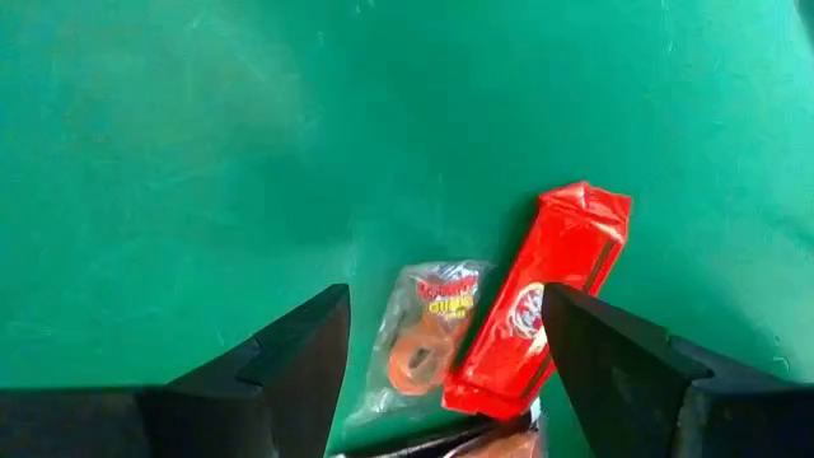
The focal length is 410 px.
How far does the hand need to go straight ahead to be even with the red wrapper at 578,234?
3.4 cm.

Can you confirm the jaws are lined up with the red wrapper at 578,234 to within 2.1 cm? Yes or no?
No.

